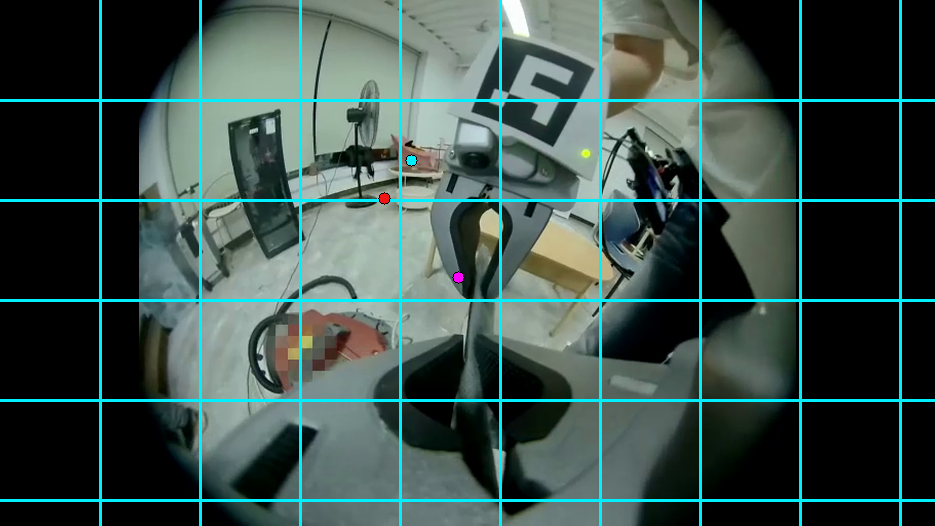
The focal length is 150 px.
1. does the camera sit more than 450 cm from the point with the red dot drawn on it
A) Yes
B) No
B) No
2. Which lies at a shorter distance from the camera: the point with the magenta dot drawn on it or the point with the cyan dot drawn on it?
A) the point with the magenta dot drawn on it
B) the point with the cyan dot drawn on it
A) the point with the magenta dot drawn on it
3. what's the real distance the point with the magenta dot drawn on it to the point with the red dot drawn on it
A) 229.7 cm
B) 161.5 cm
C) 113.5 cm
A) 229.7 cm
